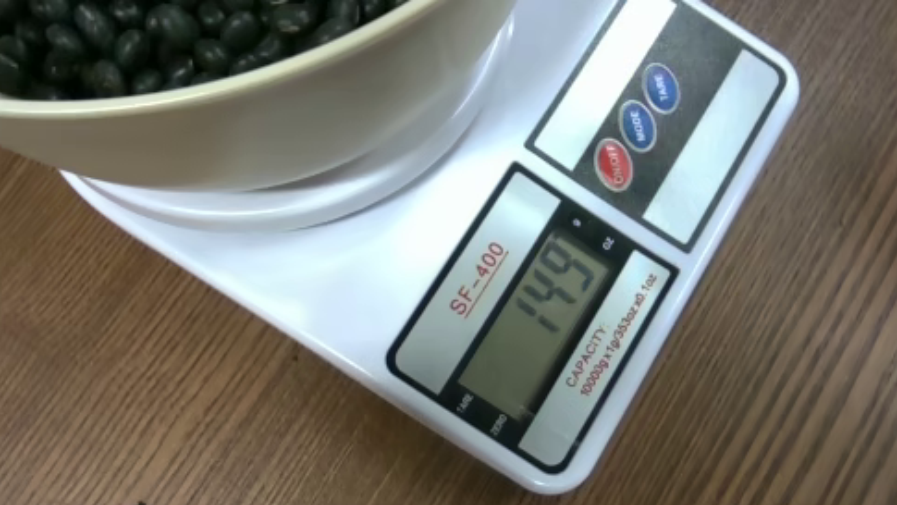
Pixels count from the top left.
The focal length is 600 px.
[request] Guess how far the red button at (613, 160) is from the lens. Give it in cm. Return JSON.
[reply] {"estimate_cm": 17.1}
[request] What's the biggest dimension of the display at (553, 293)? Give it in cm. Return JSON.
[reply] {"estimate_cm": 5.0}
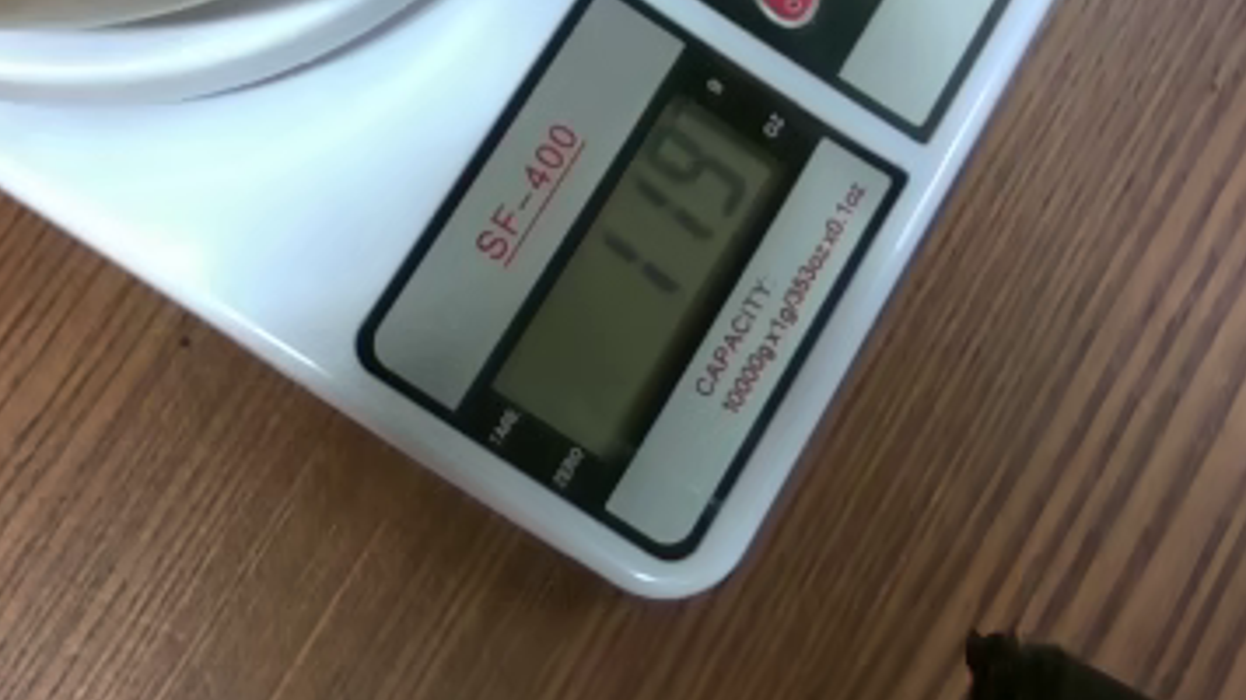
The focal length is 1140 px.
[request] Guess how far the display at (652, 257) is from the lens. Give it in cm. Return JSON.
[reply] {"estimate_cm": 16.4}
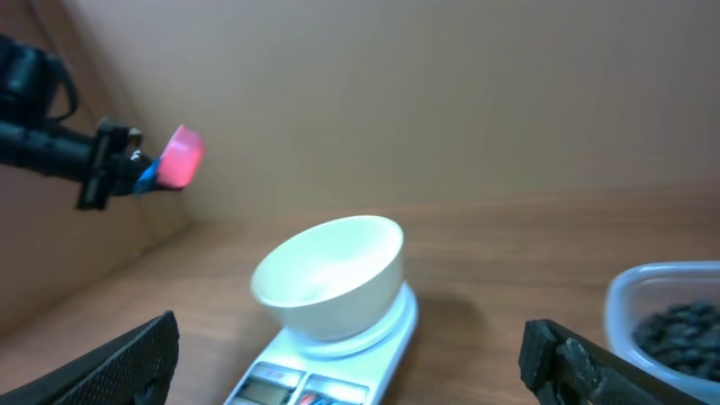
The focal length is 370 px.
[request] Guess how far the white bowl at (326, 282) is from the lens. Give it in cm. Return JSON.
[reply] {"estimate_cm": 45.5}
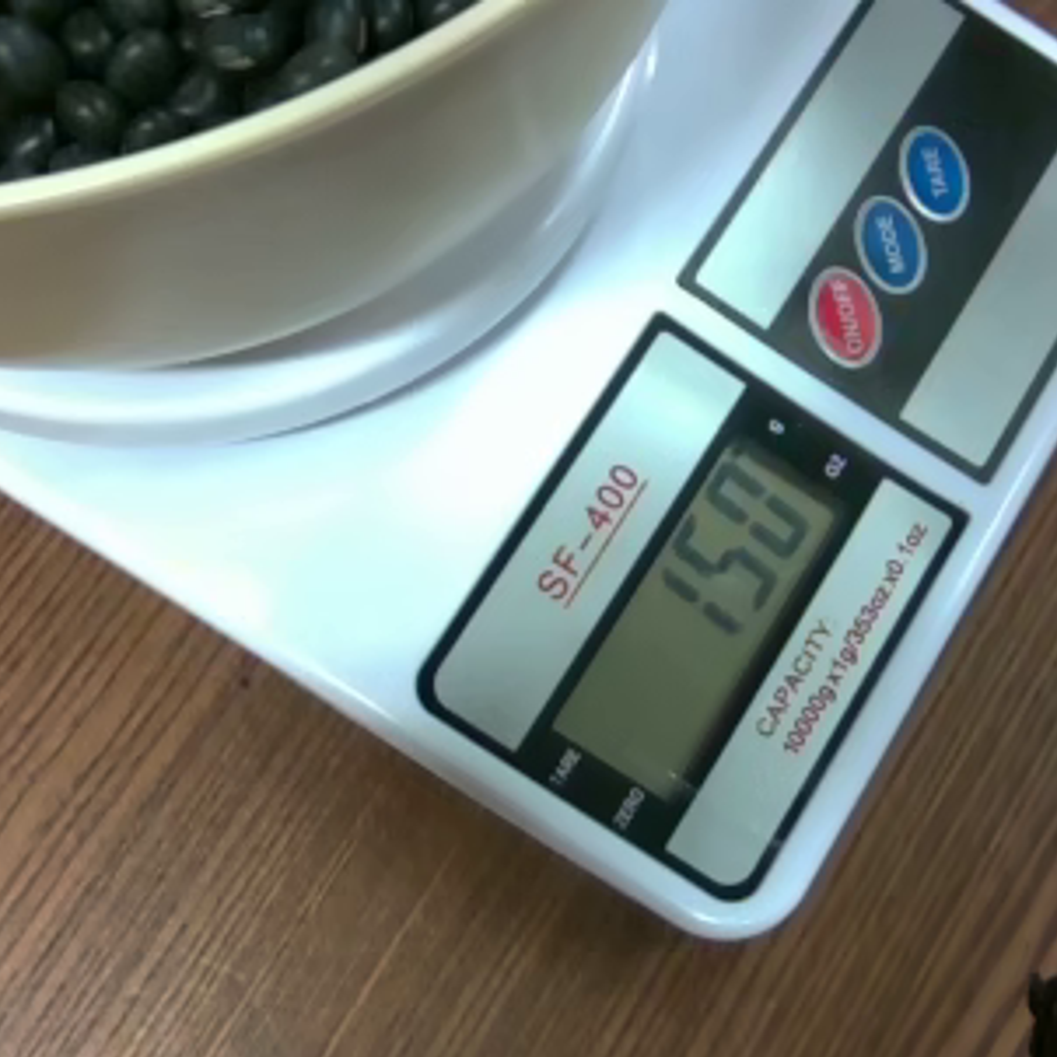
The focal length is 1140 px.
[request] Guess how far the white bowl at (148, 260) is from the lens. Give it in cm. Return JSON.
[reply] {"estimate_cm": 9.5}
